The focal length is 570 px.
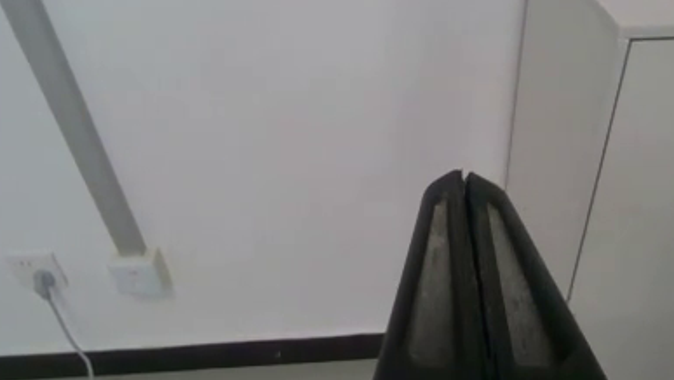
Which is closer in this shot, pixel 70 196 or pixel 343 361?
pixel 70 196

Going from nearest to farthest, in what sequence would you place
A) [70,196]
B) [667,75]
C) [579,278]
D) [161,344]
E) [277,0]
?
1. [667,75]
2. [579,278]
3. [277,0]
4. [70,196]
5. [161,344]

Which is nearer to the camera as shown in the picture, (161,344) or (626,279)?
(626,279)

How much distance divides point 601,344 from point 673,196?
214mm

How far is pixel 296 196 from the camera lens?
0.797 m

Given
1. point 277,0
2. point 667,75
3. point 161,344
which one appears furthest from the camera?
point 161,344

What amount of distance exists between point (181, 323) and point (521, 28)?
68.4 centimetres

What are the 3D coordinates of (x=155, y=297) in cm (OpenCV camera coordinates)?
(-27.5, 16.6, 90.9)

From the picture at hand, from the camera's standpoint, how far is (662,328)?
22.89 inches

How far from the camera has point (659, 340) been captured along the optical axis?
1.955 feet

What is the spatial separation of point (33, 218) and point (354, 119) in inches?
17.98

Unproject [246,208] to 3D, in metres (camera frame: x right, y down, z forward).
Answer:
(-0.122, 0.026, 0.810)

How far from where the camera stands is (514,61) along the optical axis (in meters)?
0.672

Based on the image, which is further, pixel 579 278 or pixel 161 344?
pixel 161 344

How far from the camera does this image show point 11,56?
685 millimetres

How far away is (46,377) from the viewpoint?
1013 mm

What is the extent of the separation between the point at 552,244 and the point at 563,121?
5.19 inches

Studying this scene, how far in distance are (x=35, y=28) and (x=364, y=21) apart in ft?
1.154

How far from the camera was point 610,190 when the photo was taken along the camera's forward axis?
1.509 ft

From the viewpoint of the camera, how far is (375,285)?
2.950ft

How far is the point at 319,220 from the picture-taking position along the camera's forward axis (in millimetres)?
821

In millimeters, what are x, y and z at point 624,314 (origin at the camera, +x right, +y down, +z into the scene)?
(307, 133, 564)

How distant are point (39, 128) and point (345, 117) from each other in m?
0.368
